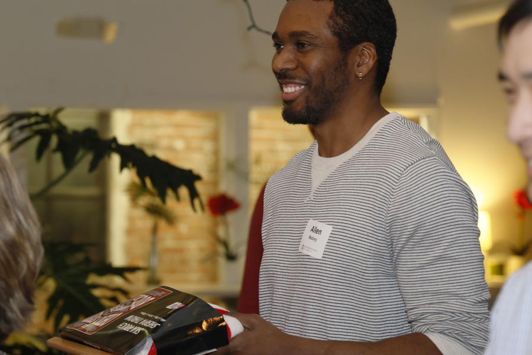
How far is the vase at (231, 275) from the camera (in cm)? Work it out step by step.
Edge pixels: (239, 257), (239, 288)
Real size ≈ 23.3 cm
Size in pixels = 288 - 257 = 31 px
Focal length ≈ 750 px
Depth = focal length · real size / size in pixels = 750 · 23.3 / 31 = 563.7 cm
